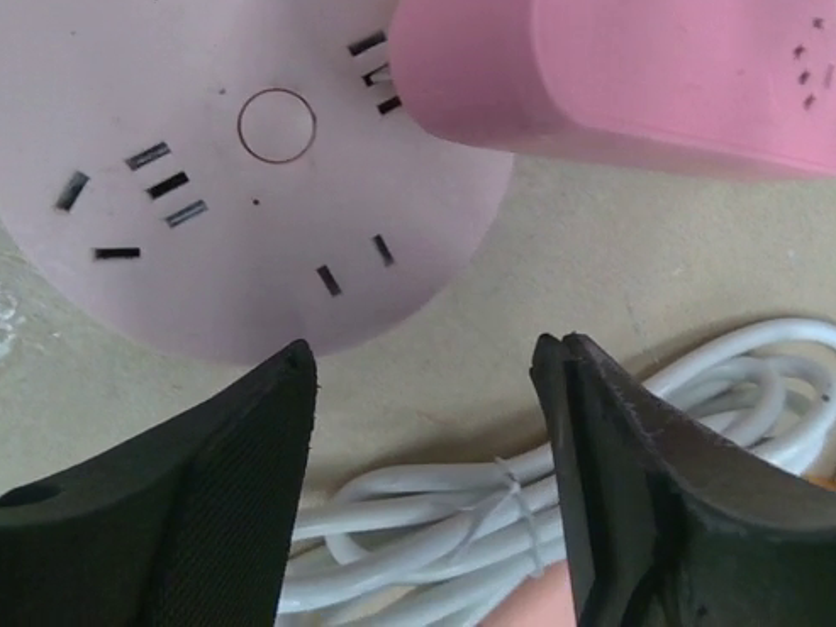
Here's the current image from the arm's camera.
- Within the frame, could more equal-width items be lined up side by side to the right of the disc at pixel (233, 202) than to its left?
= yes
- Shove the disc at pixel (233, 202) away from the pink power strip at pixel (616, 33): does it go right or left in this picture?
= left
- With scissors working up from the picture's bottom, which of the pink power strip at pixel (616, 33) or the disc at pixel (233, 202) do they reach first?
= the disc
